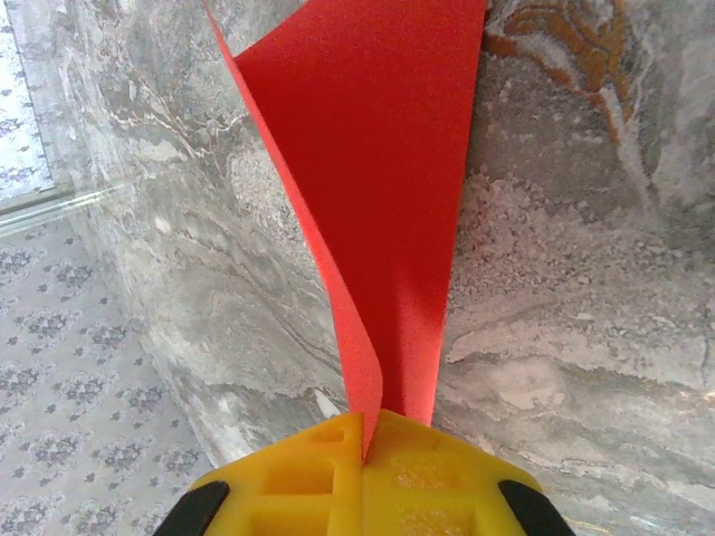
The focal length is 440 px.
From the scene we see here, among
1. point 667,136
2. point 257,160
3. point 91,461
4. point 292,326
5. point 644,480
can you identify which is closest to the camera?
point 667,136

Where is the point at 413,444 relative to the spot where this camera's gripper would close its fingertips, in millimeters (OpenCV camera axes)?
(8, -5, -19)

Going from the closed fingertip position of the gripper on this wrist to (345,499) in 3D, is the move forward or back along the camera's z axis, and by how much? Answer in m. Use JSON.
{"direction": "back", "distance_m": 0.034}

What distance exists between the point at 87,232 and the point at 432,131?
0.63m

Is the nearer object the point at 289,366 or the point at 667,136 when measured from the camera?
the point at 667,136

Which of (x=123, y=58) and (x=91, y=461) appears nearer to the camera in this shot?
(x=123, y=58)

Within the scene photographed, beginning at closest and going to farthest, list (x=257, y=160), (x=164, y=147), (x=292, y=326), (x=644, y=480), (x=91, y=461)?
(x=644, y=480) → (x=257, y=160) → (x=292, y=326) → (x=164, y=147) → (x=91, y=461)

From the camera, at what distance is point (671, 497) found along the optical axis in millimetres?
101

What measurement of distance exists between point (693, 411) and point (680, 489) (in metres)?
0.02

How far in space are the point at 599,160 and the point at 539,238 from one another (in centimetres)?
2.2

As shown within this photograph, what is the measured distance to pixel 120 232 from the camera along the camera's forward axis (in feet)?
1.41

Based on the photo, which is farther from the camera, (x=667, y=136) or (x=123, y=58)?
(x=123, y=58)

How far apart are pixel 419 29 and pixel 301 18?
0.04m

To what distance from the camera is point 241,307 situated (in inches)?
10.32

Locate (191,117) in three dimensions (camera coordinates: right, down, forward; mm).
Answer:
(-78, -70, 202)

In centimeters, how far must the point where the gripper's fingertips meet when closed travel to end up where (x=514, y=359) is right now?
5.0

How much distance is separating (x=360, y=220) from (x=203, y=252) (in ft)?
0.59

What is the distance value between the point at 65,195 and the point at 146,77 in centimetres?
48.8

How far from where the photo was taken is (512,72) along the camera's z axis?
86 mm

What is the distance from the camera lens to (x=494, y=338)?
0.398ft

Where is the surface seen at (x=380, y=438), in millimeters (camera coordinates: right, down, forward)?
(4, 30, 78)

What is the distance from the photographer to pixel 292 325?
0.22 meters

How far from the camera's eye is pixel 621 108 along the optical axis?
0.07 metres

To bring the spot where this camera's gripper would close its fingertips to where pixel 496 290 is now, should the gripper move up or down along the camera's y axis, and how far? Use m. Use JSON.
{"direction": "up", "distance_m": 0.030}

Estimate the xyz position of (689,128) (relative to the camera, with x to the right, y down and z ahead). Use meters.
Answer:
(0.053, -0.022, 0.070)

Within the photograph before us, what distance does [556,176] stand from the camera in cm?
8.9

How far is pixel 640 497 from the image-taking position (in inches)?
4.23
